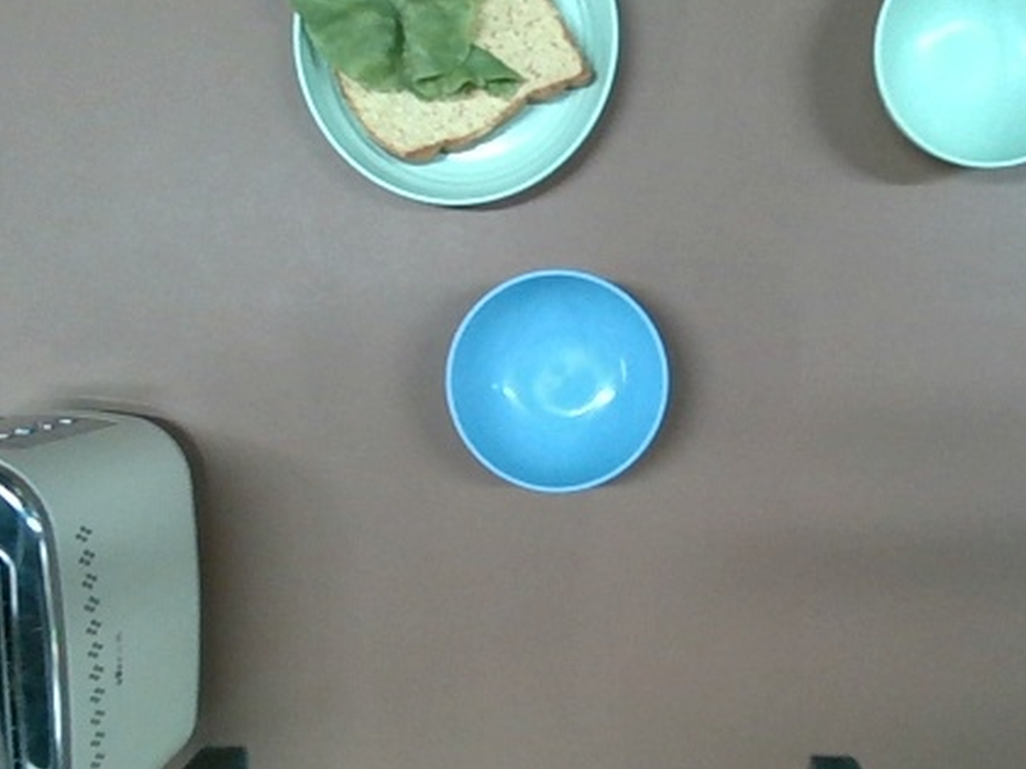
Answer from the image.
breadth of the blue bowl located at (558, 367) - 13.7 cm.
the blue bowl located at (558, 367) range from camera - 61.4 cm.
depth reading for the green bowl located at (997, 35) - 56.6 cm.
